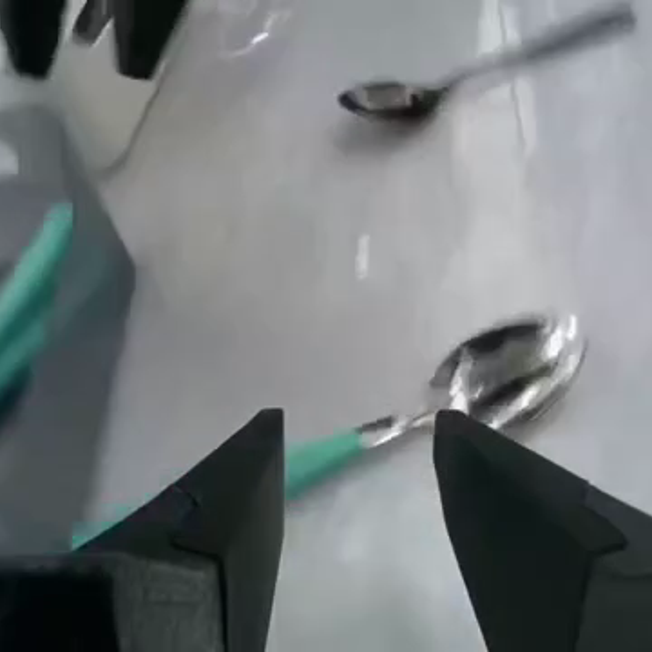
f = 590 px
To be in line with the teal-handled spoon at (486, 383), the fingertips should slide 5.5 cm right.
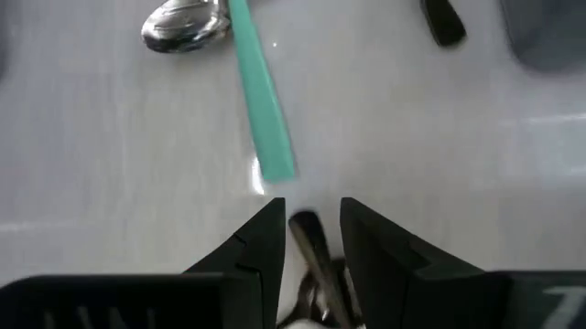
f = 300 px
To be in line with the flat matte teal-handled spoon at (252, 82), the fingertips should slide 3.4 cm left.
